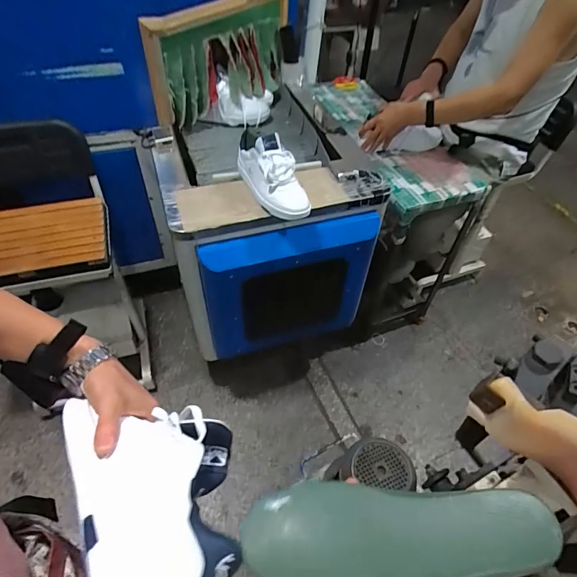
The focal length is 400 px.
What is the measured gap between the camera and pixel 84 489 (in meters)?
0.357

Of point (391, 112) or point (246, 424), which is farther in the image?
point (246, 424)

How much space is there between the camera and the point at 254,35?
1.271 metres

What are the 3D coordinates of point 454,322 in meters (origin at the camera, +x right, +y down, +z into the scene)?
(0.748, 0.153, 1.797)

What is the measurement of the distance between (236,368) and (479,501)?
121.3cm

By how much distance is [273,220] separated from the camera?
3.158 feet

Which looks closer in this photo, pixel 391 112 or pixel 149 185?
pixel 391 112

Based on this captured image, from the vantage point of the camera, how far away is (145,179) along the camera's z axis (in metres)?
1.300

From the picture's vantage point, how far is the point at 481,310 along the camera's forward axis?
1804 mm

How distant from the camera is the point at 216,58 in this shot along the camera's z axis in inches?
49.64

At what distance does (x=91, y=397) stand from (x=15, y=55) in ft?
3.392

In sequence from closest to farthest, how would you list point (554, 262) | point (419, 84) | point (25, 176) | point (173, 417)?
point (173, 417), point (25, 176), point (419, 84), point (554, 262)

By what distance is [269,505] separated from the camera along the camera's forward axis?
1.182ft

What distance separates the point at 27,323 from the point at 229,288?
1.986ft

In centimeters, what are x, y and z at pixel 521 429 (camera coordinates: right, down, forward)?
(23.2, 14.1, 39.6)

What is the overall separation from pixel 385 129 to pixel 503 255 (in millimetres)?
1082

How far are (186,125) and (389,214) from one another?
0.945m

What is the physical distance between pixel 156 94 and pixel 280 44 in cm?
44.6

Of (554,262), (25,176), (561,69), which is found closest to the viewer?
(561,69)

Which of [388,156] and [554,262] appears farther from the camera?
[554,262]

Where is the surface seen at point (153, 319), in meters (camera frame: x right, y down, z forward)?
(-0.562, 0.129, 1.656)

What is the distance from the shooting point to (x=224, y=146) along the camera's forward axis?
1.299m

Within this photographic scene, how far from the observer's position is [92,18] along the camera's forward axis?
98.6 centimetres
